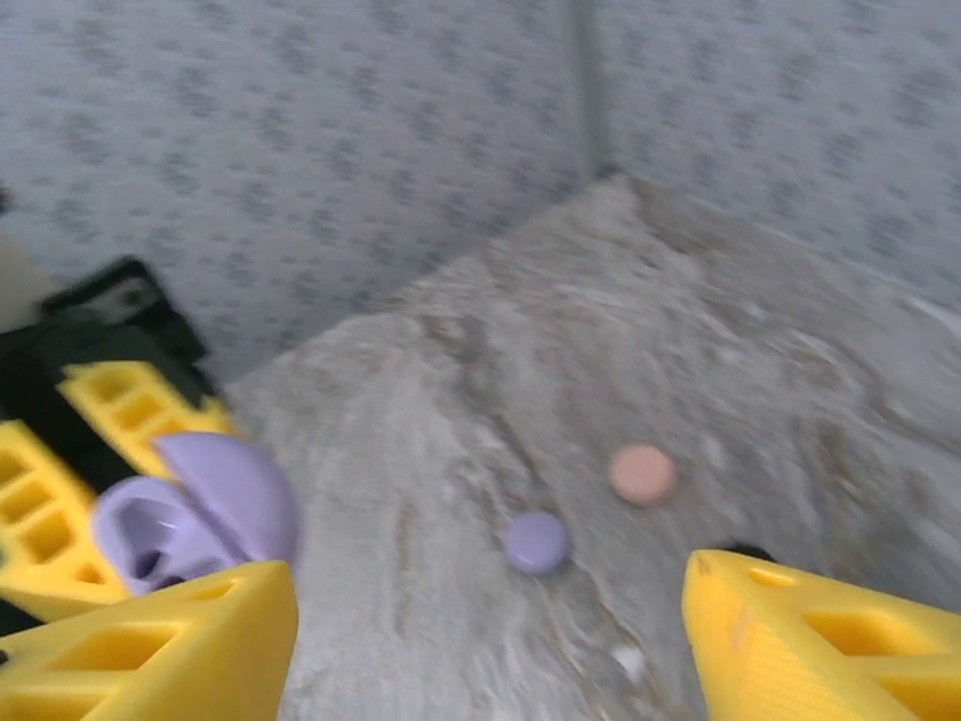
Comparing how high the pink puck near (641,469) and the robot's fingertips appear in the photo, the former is higher.
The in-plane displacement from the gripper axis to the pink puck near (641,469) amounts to 12.2 centimetres to the right and 20.6 centimetres down.
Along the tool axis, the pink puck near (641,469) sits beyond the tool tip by 30.7 centimetres.
